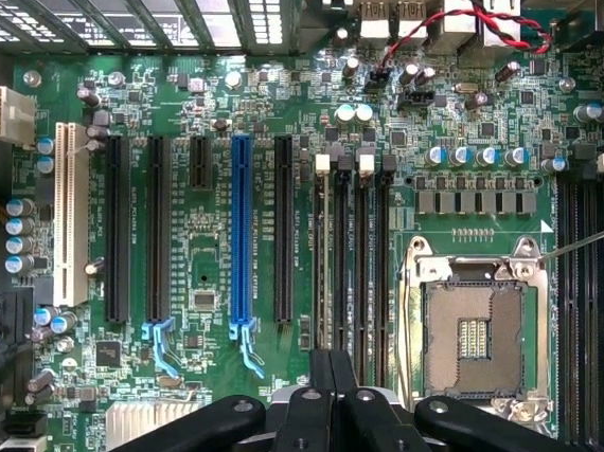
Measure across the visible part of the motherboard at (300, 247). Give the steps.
Real span ≈ 27.2 cm
Opposite edges: (8, 257), (557, 240)
Span in pixels = √((557 − 8)² + (257 − 240)²) = 549 px
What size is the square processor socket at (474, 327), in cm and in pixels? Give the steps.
Real span ≈ 5.9 cm
Opposite edges: (474, 282), (474, 398)
Span in pixels = 398 − 282 = 116 px
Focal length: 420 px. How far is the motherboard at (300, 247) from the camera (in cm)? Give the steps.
Distance from the camera = focal length × real span ÷ span in pixels = 420 × 27.2 ÷ 549 = 20.8 cm
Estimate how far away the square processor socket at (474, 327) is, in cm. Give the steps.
Distance from the camera = focal length × real span ÷ span in pixels = 420 × 5.9 ÷ 116 = 21.4 cm
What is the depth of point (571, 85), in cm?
21.3
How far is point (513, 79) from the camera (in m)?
0.214
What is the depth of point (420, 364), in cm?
20.9
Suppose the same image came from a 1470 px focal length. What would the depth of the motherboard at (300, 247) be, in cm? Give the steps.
Distance from the camera = focal length × real span ÷ span in pixels = 1470 × 27.2 ÷ 549 = 72.8 cm
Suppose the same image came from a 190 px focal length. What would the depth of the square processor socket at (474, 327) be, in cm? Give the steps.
Distance from the camera = focal length × real span ÷ span in pixels = 190 × 5.9 ÷ 116 = 9.7 cm
